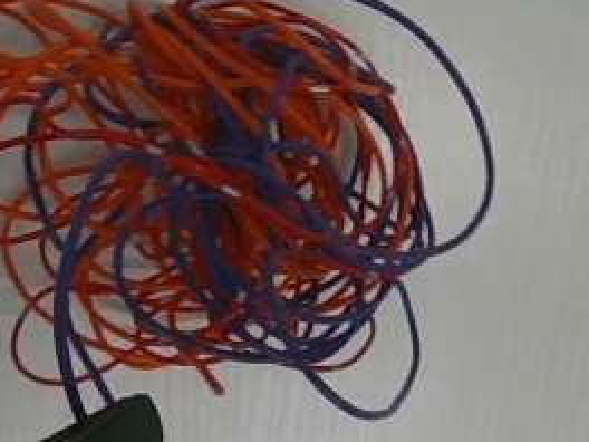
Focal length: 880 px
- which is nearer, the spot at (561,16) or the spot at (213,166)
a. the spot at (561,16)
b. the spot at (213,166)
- b.
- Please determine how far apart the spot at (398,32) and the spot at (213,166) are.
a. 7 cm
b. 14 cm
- a.
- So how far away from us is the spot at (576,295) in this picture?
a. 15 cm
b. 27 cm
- b.
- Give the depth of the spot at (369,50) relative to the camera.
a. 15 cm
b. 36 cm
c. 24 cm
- c.
